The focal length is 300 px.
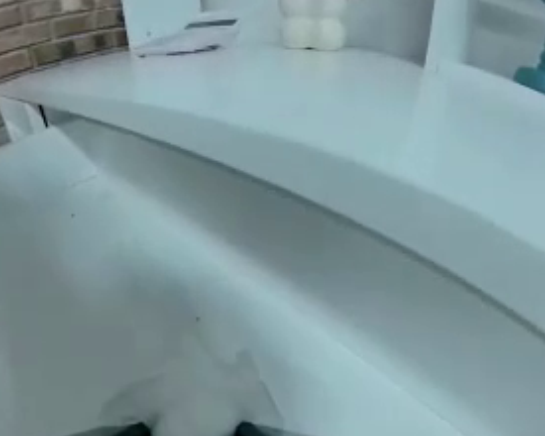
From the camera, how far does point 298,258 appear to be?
0.174 m

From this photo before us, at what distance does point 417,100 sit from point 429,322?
0.429ft

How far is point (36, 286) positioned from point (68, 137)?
205 millimetres

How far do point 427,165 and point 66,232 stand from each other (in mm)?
296

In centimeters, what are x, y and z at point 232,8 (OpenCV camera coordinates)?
(-8.2, -58.5, 78.1)

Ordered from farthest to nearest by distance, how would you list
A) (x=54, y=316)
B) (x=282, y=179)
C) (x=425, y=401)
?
(x=54, y=316), (x=425, y=401), (x=282, y=179)

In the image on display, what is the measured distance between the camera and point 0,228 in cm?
25.0

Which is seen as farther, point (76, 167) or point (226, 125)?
point (76, 167)

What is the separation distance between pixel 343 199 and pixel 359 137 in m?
0.028

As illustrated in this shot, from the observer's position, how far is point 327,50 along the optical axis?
42.1 cm

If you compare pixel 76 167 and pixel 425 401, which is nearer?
pixel 425 401

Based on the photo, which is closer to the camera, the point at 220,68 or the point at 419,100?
the point at 419,100

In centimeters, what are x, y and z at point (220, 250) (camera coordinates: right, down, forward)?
(-3.9, 2.5, 22.8)

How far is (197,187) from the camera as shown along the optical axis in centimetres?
20.6

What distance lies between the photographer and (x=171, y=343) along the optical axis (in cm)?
16.4

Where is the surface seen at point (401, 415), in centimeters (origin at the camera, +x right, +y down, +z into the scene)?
(7.5, 10.1, 14.0)

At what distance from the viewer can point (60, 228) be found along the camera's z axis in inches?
10.09

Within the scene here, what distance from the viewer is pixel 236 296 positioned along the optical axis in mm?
200

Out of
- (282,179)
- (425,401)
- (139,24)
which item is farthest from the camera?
(139,24)

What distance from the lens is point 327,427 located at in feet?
0.435

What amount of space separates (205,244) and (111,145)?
5.83 inches

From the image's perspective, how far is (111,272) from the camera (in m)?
0.211

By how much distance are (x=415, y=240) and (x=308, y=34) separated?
0.427 m
